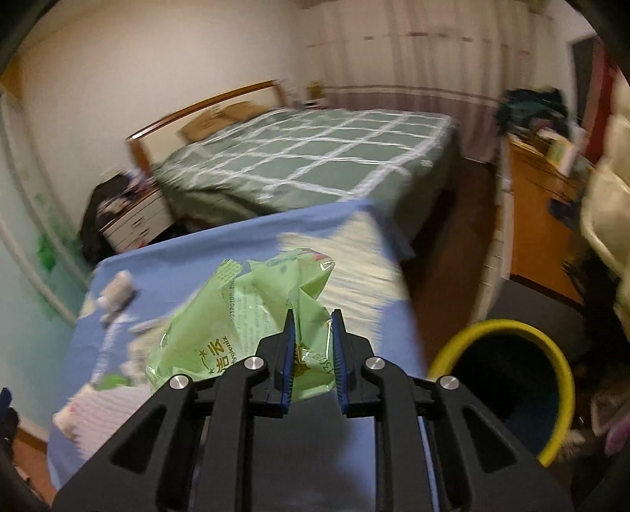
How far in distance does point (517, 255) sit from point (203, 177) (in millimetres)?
1506

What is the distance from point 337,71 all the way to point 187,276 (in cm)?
328.3

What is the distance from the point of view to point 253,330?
119 millimetres

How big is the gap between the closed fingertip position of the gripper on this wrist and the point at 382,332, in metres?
0.140

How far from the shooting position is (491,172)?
195.3 cm

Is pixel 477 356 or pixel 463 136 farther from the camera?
pixel 463 136

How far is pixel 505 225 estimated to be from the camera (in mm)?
636

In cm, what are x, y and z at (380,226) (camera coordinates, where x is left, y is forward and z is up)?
(-10.3, 35.7, 4.9)

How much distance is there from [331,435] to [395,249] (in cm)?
37.9

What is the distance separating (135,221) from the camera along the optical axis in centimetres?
158.1

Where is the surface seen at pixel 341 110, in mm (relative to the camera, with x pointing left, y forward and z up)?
(-284, 2010, 1427)

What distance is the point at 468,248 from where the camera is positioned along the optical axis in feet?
4.361

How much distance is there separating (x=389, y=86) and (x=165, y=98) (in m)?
2.468

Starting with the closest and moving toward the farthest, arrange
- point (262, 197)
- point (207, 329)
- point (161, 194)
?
1. point (207, 329)
2. point (262, 197)
3. point (161, 194)

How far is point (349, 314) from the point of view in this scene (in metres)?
0.264

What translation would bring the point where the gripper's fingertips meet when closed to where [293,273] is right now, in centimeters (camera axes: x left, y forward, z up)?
(1.1, 0.5, 2.8)

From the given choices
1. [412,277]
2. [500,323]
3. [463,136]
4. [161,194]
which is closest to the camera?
[500,323]

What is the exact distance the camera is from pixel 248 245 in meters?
0.379

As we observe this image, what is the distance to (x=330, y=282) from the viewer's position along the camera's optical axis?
0.302 meters

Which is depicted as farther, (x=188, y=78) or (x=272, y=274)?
(x=188, y=78)

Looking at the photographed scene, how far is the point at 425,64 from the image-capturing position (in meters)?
1.777

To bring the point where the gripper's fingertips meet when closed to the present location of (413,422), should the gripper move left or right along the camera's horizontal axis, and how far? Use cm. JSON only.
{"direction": "right", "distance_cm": 2.5}

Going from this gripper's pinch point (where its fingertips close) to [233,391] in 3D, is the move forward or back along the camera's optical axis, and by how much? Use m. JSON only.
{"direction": "back", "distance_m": 0.069}

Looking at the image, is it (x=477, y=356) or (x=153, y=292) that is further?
(x=153, y=292)

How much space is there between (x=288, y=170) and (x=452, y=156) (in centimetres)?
129.6

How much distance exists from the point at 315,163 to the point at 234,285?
1024mm

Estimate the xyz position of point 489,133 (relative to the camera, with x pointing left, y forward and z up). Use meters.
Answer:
(-1.886, 1.809, 1.333)
